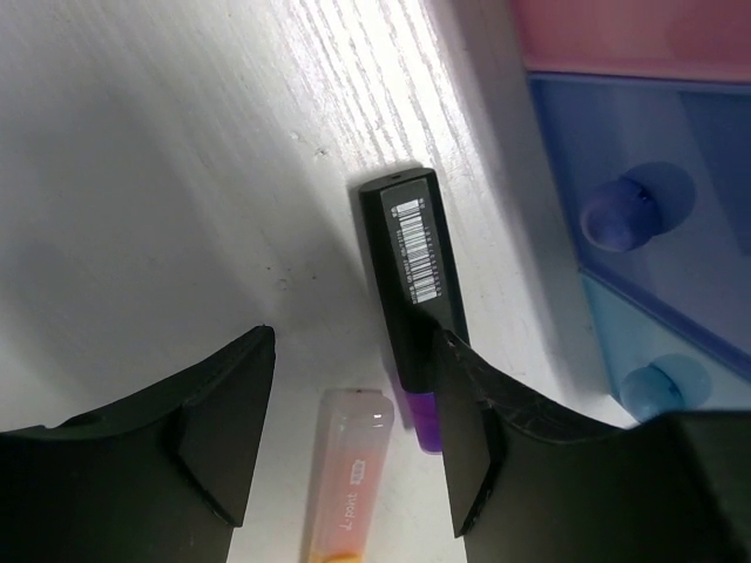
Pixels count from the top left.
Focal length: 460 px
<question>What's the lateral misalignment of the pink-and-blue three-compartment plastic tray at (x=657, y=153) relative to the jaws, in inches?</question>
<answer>2.8 to the right</answer>
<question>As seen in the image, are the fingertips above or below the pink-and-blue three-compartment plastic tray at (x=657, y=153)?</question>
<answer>below</answer>
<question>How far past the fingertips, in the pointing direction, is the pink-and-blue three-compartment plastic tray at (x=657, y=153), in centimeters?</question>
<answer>0.7</answer>
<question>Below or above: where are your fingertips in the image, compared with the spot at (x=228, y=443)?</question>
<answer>above</answer>
